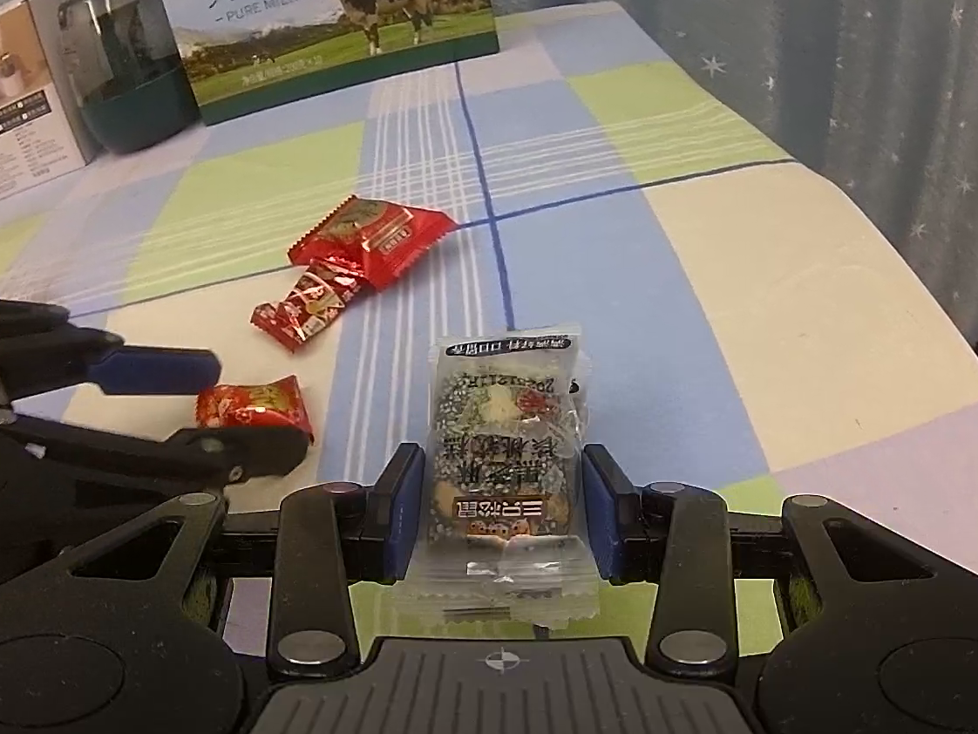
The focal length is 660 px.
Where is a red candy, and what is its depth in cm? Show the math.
Position in the image: (326, 288)
Edge pixels: (269, 334), (349, 272)
Apparent size = sqrt((349 - 269)^2 + (334 - 272)^2) = 101 px
Physical size ≈ 4.5 cm
Depth = focal length * physical size / apparent size = 660 * 4.5 / 101 = 29.4 cm
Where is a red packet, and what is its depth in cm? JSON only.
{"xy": [374, 241], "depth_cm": 28.1}
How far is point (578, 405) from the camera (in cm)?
14.8
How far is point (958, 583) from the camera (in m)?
0.058
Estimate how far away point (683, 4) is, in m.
0.703
